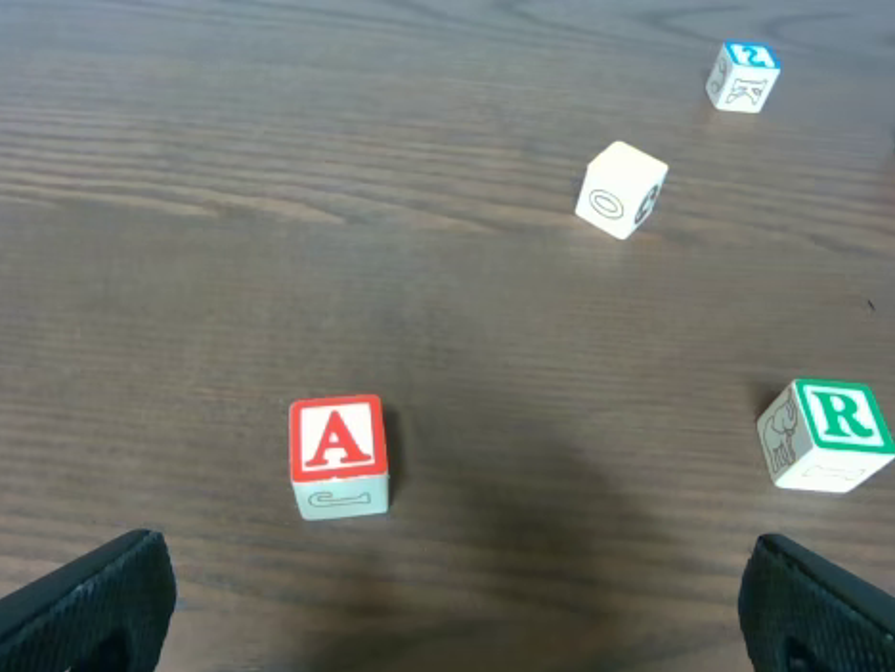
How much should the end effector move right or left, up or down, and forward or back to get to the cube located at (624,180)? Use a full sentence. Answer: Along the gripper's own axes, the cube located at (624,180) is offset from the fingertips by 3.2 inches right, 0.5 inches up and 8.8 inches forward.
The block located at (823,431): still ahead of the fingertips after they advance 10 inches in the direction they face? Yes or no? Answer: no
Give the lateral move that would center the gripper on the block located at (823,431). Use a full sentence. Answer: The lateral shift required before the jaws line up with the block located at (823,431) is 5.1 inches right.
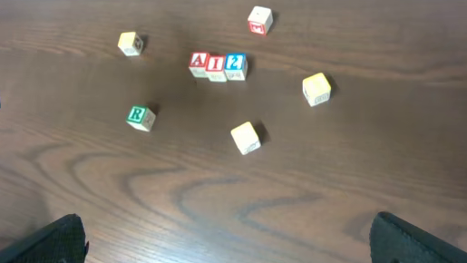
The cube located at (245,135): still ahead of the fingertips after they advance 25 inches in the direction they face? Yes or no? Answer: no
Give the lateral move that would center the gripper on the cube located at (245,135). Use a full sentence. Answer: The lateral shift required before the jaws line up with the cube located at (245,135) is 1.1 inches right.
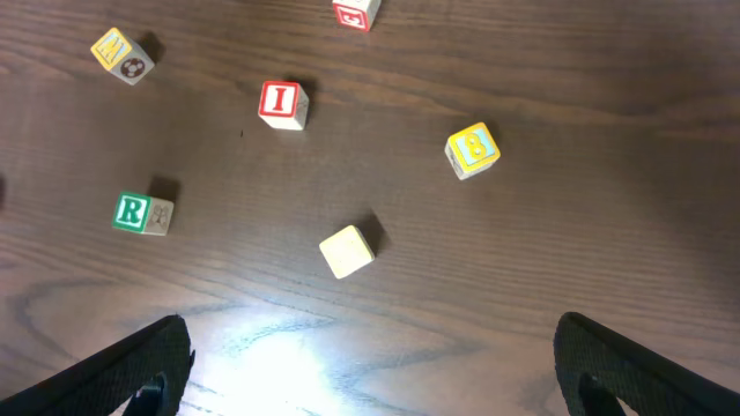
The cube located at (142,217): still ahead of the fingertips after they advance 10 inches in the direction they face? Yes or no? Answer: no
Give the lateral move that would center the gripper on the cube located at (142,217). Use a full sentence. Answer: The lateral shift required before the jaws line up with the cube located at (142,217) is 7.1 inches left.
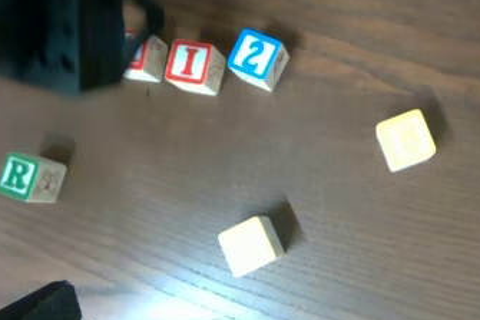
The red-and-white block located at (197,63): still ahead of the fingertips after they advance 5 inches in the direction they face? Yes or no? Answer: yes
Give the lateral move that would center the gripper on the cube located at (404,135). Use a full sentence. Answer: The lateral shift required before the jaws line up with the cube located at (404,135) is 2.5 inches right.
